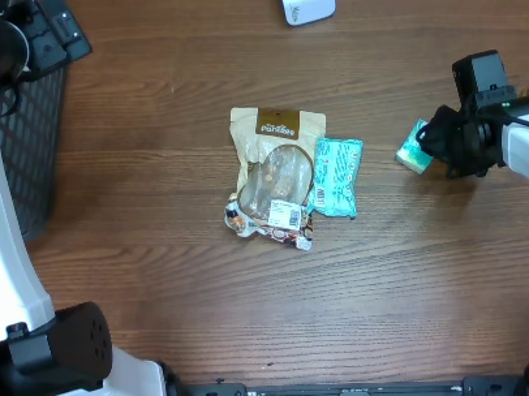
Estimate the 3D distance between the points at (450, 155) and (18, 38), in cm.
54.5
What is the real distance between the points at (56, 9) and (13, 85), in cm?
8.8
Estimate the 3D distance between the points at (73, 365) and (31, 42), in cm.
31.3
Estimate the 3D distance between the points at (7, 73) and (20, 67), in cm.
1.4
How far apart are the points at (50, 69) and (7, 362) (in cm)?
27.8
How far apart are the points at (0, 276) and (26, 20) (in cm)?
28.2
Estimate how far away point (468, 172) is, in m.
0.850
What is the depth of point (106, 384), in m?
0.525
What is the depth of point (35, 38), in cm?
56.9
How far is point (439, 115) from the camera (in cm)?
82.8
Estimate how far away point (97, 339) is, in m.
0.473
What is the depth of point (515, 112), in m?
0.643
